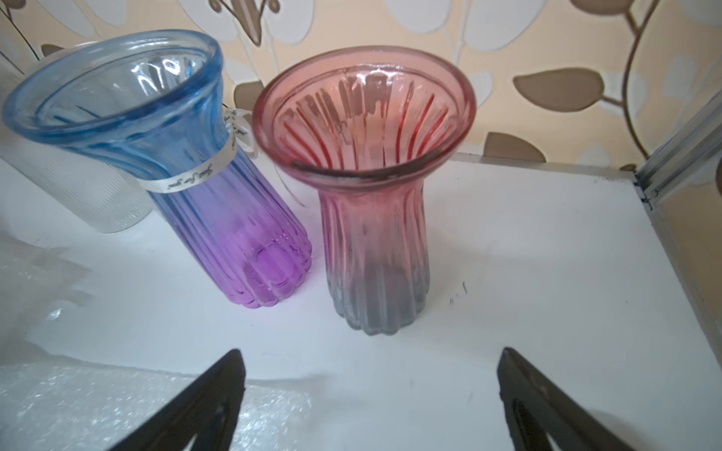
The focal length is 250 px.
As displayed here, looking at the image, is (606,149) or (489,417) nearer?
(489,417)

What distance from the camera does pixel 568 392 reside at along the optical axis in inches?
8.76

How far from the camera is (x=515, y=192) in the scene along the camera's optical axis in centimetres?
35.3

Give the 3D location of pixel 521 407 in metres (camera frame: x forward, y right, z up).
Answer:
(0.083, 0.052, -0.057)

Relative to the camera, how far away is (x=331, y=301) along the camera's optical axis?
283 millimetres

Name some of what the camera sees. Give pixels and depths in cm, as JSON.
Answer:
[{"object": "pink-grey vase", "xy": [375, 234], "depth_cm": 15.4}]

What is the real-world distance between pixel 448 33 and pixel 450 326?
1.039ft

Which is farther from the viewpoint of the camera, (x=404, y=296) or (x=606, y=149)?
(x=606, y=149)

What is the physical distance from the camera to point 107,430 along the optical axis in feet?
0.745

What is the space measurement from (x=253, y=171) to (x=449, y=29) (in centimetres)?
27.9

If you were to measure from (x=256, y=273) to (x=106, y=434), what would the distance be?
0.185m

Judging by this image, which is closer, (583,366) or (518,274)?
(583,366)

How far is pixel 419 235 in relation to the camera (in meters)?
0.173

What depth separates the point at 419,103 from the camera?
13.8 centimetres

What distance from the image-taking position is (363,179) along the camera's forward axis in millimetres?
94

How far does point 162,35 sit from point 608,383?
424 mm

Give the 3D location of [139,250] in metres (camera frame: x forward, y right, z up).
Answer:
(0.338, -0.302, -0.036)

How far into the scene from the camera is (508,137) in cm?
38.0
